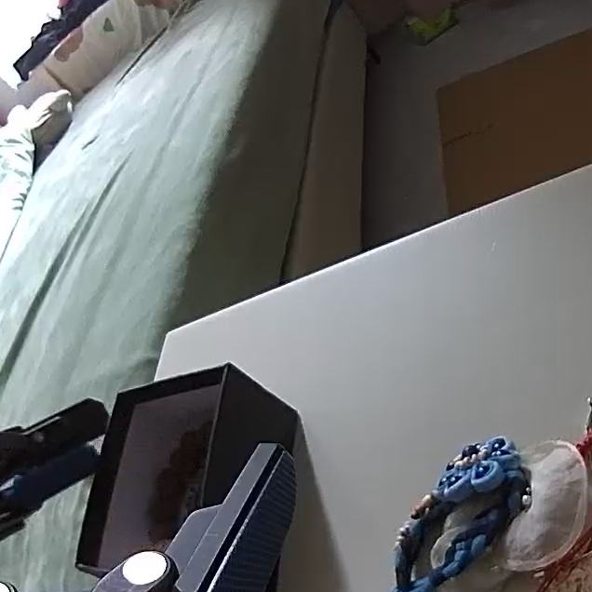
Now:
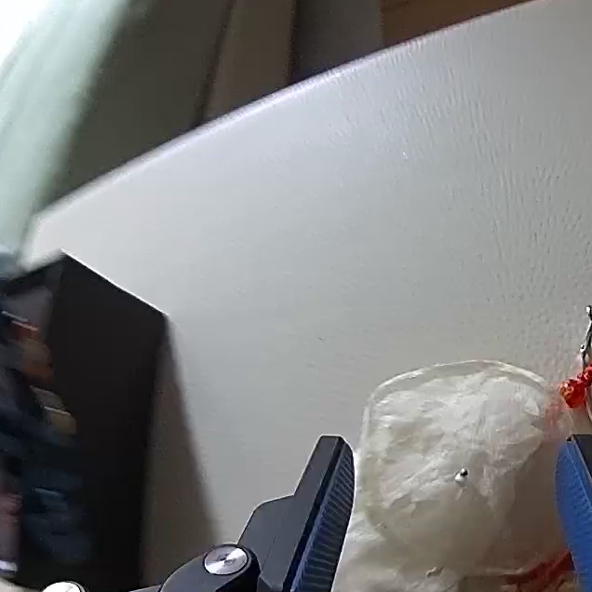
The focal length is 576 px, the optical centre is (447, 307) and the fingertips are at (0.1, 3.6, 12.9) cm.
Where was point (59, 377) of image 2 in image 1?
[218, 454]
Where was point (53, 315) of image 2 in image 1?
[219, 408]
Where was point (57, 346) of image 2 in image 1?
[219, 431]
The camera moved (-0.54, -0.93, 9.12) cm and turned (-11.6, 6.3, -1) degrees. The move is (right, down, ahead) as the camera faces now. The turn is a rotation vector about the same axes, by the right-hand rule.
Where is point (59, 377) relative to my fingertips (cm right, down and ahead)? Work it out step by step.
Match in image 1: (218, 454)
Lens distortion: too large to triangulate
Depth ≈ 15.9 cm
Right of the camera ≈ -12.9 cm
Down from the camera ≈ 2.3 cm
From the fingertips = (right, down, depth) − fingertips = (-12.9, 2.3, 15.9) − (0.1, 3.6, 12.9) = (-13.0, -1.3, 3.0) cm
Between the fingers? no
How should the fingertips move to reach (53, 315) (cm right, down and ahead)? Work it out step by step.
Match in image 1: (219, 408)
Lens distortion: too large to triangulate
Depth ≈ 16.1 cm
Right of the camera ≈ -13.3 cm
Down from the camera ≈ 0.3 cm
From the fingertips = (right, down, depth) − fingertips = (-13.3, 0.3, 16.1) − (0.1, 3.6, 12.9) = (-13.4, -3.3, 3.2) cm
Between the fingers? no
